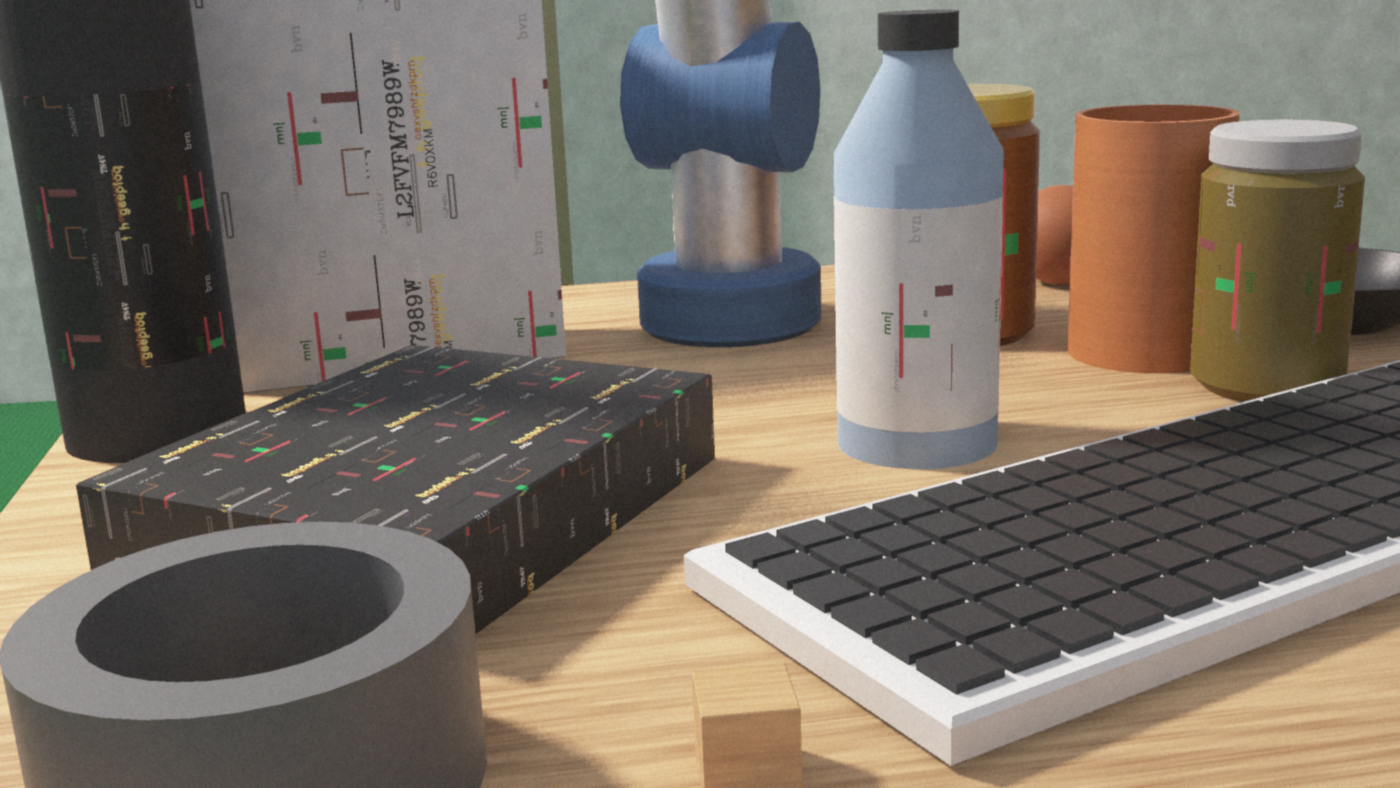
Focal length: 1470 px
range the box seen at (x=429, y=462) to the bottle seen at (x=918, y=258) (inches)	8
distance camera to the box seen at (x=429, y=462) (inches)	19
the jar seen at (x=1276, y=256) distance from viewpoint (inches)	24
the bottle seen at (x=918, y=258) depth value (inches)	21
